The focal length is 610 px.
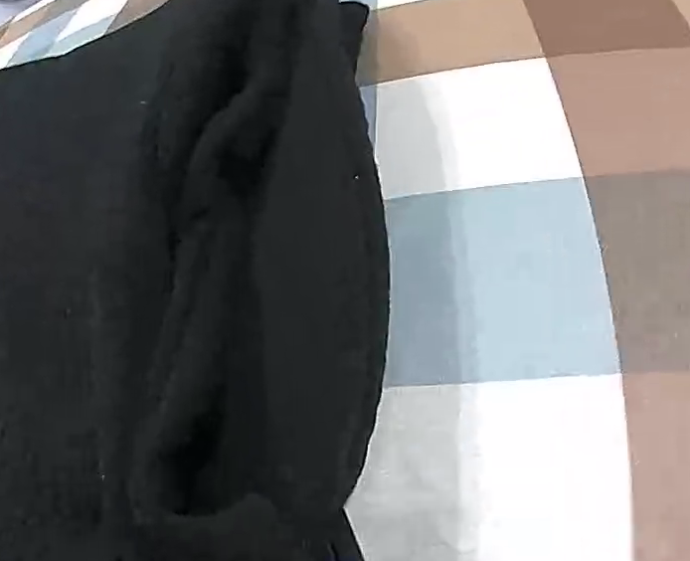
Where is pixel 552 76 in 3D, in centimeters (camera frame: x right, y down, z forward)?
(7.6, -7.4, 20.2)

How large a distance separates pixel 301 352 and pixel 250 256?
0.031 m

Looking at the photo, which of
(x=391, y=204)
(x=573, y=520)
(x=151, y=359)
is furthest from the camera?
(x=391, y=204)

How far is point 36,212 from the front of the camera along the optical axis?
0.677 feet

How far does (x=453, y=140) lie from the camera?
0.643 ft

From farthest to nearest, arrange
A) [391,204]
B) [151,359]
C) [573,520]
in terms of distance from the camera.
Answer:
[391,204] → [151,359] → [573,520]

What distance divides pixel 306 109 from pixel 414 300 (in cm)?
6.8

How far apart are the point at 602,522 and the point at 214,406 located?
3.52 inches

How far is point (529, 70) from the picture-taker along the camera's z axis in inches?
8.19

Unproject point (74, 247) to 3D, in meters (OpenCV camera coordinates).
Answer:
(-0.089, -0.013, 0.191)

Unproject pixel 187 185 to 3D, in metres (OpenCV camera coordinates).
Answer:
(-0.043, -0.027, 0.167)

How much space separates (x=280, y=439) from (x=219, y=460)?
1.5cm

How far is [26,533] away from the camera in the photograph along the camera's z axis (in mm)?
134

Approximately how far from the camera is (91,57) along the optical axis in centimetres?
26.4

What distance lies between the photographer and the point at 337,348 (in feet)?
0.464

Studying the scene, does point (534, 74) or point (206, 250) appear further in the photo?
point (534, 74)

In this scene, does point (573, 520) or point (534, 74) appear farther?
point (534, 74)

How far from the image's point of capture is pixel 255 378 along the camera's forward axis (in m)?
0.139

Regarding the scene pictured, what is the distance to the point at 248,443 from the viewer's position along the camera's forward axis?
13.0 centimetres

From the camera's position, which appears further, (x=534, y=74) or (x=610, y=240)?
(x=534, y=74)

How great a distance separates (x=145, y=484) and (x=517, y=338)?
0.306 feet

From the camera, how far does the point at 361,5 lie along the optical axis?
0.878ft

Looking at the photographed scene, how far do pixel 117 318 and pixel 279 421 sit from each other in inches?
1.98
